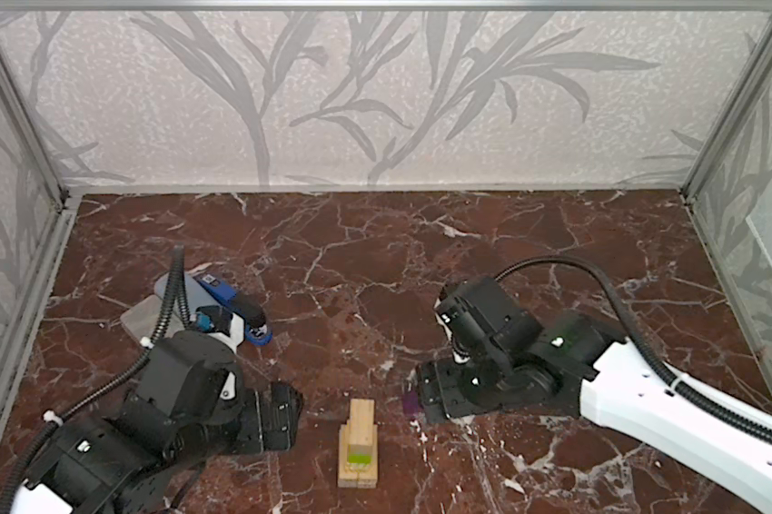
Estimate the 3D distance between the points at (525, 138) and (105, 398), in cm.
89.9
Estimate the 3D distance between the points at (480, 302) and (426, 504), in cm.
38.0
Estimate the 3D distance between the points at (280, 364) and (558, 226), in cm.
55.6
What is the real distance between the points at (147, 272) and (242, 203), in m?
0.21
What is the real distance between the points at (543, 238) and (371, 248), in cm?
30.5
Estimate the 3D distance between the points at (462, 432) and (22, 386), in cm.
65.0
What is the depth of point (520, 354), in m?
0.58
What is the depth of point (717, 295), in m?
1.10
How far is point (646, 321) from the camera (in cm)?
106.2
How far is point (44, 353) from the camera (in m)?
1.02
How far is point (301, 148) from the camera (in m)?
1.22
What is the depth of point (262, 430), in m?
0.65
